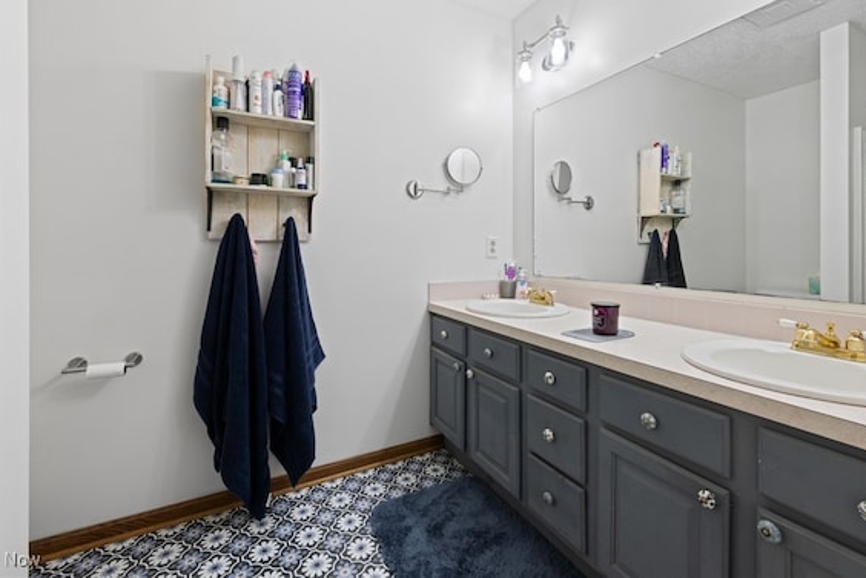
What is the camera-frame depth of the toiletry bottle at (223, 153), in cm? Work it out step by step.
Edge pixels: (218, 116), (222, 182)
True size parallel to the image plane ≈ 26.3 cm
Apparent size = √((222 − 218)² + (182 − 116)²) = 66 px
Focal length ≈ 390 px
Distance = focal length × true size / apparent size = 390 × 26.3 / 66 = 155.4 cm
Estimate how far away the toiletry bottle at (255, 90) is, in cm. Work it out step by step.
Edge pixels: (254, 71), (255, 114)
True size parallel to the image plane ≈ 17.2 cm
Apparent size = √((255 − 254)² + (114 − 71)²) = 43 px
Distance = focal length × true size / apparent size = 390 × 17.2 / 43 = 156.0 cm
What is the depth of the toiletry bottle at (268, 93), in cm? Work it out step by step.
Edge pixels: (267, 70), (267, 115)
True size parallel to the image plane ≈ 18.4 cm
Apparent size = 115 − 70 = 45 px
Distance = focal length × true size / apparent size = 390 × 18.4 / 45 = 159.5 cm
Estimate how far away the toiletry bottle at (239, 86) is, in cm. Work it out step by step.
Edge pixels: (237, 54), (239, 111)
True size parallel to the image plane ≈ 22.6 cm
Apparent size = √((239 − 237)² + (111 − 54)²) = 57 px
Distance = focal length × true size / apparent size = 390 × 22.6 / 57 = 154.6 cm
